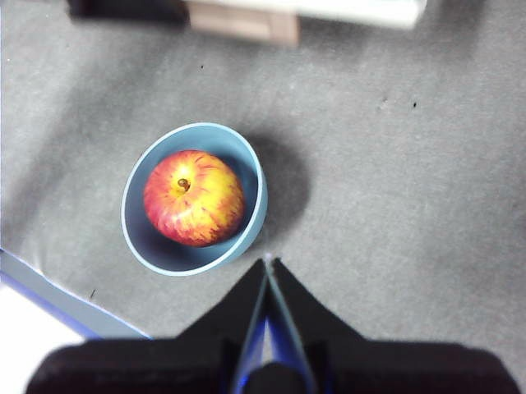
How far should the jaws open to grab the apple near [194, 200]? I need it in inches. Approximately 3.1 in
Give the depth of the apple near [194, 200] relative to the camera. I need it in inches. Approximately 10.5 in
